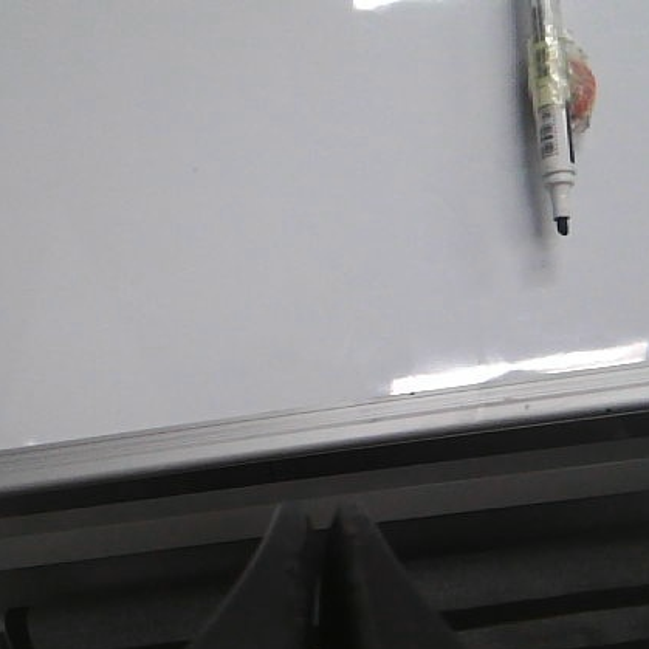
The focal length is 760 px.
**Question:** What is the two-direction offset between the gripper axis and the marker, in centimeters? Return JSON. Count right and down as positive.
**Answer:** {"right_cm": 10.3, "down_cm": -7.3}

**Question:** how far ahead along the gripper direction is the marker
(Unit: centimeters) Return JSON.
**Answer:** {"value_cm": 25.7}

